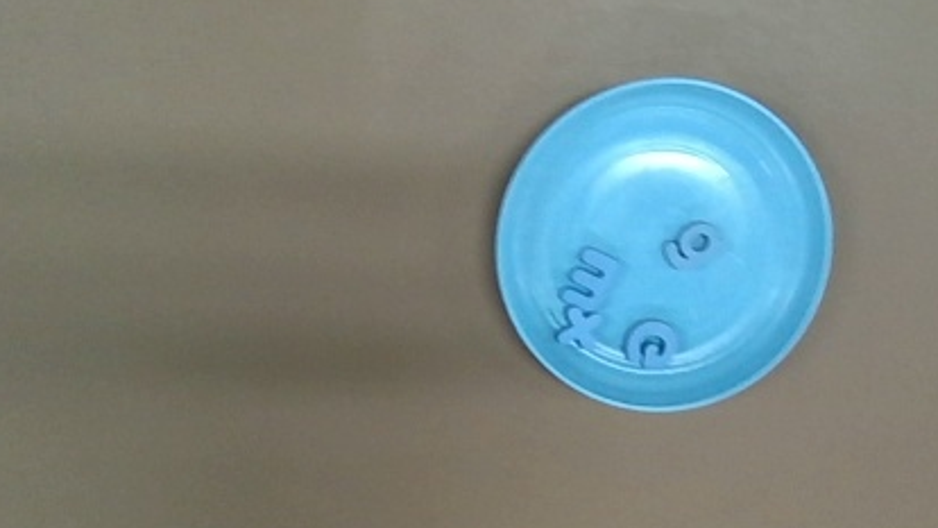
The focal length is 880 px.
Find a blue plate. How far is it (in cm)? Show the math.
Pixel: (667, 214)
Endpoints: (544, 363), (783, 124)
Apparent span = √((783 − 544)² + (363 − 124)²) = 338 px
Actual span ≈ 19.6 cm
Distance = focal length × actual span / apparent span = 880 × 19.6 / 338 = 51.0 cm
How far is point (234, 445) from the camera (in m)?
0.556
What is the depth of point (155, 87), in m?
0.485
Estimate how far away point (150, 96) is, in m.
0.486
